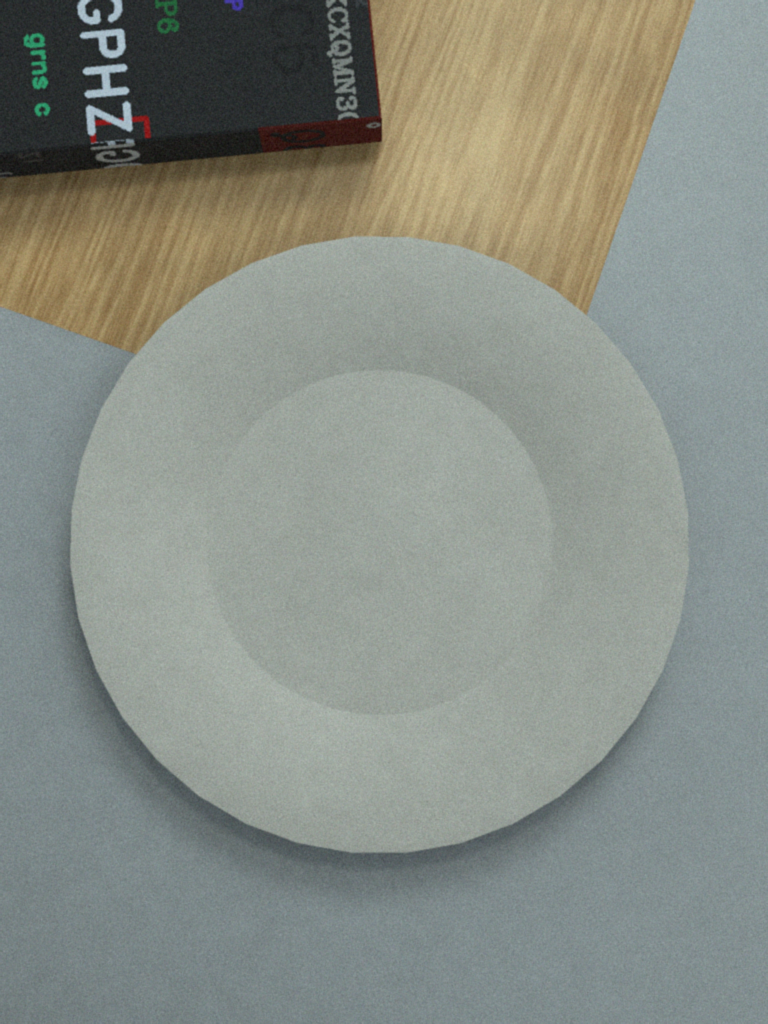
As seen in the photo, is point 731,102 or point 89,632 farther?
point 731,102

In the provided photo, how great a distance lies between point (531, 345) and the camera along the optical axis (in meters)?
0.49

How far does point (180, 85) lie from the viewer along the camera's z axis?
489 millimetres

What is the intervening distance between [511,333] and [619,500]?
68 mm

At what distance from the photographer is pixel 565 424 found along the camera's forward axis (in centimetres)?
49.2

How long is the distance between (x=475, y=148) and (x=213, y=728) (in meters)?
0.22

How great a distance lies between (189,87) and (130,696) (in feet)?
0.68

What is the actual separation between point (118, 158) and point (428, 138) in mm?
109

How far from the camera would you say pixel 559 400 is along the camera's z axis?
492 millimetres

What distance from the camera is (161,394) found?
19.28 inches

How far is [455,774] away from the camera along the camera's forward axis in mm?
479

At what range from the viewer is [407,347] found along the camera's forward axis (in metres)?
0.50

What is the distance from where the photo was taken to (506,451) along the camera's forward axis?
497 millimetres

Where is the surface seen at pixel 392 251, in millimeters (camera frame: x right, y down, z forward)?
(3, -89, 493)

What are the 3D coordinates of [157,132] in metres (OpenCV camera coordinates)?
(-0.077, -0.128, 0.487)

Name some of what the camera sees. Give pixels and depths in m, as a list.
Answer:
- plate [379, 544]: 0.493 m

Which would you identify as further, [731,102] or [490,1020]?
[731,102]
